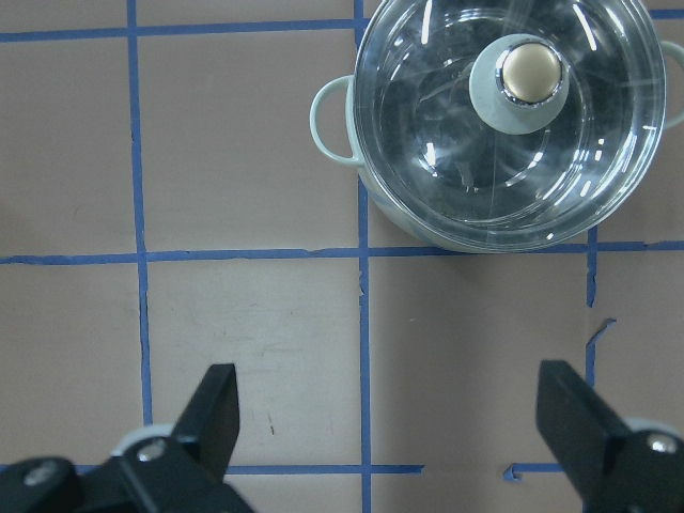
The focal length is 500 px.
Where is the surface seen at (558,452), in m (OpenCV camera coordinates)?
(0.054, 0.052, 0.130)

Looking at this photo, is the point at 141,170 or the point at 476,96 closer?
the point at 476,96

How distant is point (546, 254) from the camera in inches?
20.79

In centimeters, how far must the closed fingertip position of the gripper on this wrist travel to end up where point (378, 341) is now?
38.4

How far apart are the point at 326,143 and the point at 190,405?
1.437 ft

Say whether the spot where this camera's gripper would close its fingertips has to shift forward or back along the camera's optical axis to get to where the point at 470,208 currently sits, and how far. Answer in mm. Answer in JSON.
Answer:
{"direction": "forward", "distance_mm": 281}

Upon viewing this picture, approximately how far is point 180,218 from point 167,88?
0.139 meters

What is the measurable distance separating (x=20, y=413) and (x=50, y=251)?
185 millimetres

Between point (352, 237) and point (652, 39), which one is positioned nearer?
point (652, 39)

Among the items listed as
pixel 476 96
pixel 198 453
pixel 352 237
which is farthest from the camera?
pixel 352 237

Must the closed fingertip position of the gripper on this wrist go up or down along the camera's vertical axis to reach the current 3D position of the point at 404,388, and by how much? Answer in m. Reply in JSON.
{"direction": "down", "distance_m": 0.106}

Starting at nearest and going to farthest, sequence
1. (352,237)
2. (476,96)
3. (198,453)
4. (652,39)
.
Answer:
(198,453)
(476,96)
(652,39)
(352,237)

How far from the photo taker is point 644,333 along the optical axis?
1.739ft

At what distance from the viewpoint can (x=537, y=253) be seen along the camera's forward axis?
0.528 m

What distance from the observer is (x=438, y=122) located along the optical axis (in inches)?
16.48

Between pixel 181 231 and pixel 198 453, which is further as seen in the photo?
pixel 181 231

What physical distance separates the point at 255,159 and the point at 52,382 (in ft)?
1.096

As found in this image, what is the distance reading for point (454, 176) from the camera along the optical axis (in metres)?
0.433

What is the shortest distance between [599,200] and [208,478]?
0.393 m

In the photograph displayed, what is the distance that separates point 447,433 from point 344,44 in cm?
42.9

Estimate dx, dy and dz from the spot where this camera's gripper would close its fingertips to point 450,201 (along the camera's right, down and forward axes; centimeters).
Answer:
(7.5, -8.5, 27.4)

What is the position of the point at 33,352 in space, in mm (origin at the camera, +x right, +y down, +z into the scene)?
(-351, 108, 551)

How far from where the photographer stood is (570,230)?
1.285ft

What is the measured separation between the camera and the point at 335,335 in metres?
0.540

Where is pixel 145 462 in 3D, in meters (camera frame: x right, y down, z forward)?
(-0.039, 0.039, 0.094)

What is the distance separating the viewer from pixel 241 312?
0.542 meters

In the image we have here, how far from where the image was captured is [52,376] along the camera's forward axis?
0.552 metres
